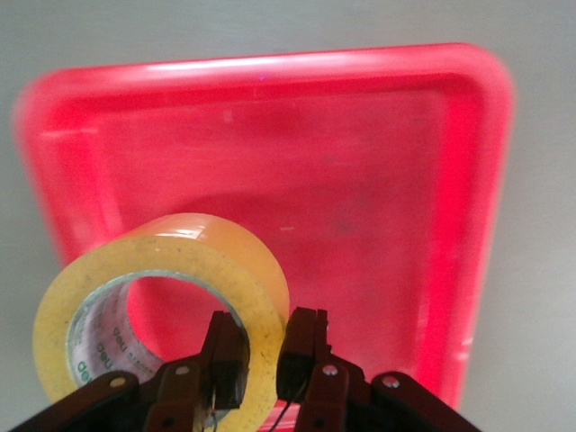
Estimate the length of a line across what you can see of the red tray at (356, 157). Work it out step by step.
Physical span: about 27.5 cm
Edge pixels: (21, 146), (490, 230)
Span in pixels = sqrt((490 - 21)^2 + (230 - 146)^2) = 476 px
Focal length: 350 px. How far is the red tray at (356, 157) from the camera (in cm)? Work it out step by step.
Distance = focal length * physical span / span in pixels = 350 * 27.5 / 476 = 20.2 cm
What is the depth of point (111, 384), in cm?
9.8
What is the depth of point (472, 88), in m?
0.193
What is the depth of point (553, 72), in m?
0.210
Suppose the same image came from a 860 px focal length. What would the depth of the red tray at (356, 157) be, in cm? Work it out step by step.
Distance = focal length * physical span / span in pixels = 860 * 27.5 / 476 = 49.7 cm
